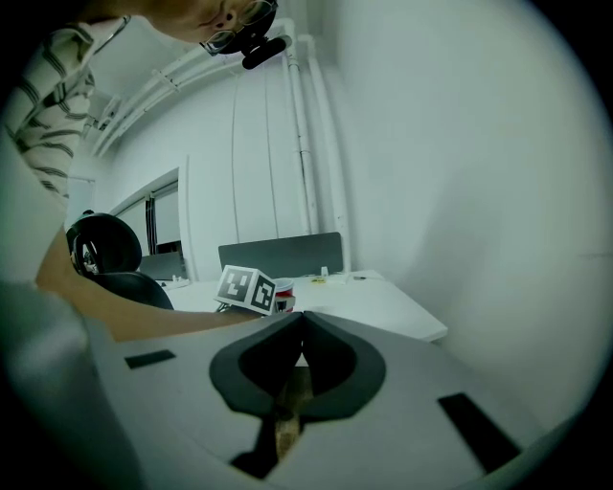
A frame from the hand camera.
Prompt: What's the range from the camera to the cup at pixel (284,298)?
[a] 54.0 cm [b] 32.3 cm [c] 11.6 cm [d] 19.3 cm
Response: b

Prompt: What's the range from the camera to the spot at pixel (243,150)?
[a] 94.5 cm [b] 13.2 cm [c] 25.4 cm [d] 49.0 cm
Response: a

Prompt: What's the range from the camera to the spot at pixel (407,276)?
[a] 57.6 cm [b] 91.3 cm
Response: b

Prompt: What's the range from the camera to the spot at pixel (433,291)?
[a] 42.6 cm [b] 88.9 cm [c] 20.4 cm
Response: b

Prompt: What's the range from the camera to the spot at pixel (369,213)?
[a] 90.6 cm [b] 360.2 cm [c] 180.7 cm
Response: a

Prompt: What's the range from the camera to the spot at pixel (197,184)?
[a] 206.5 cm [b] 99.2 cm
Response: b

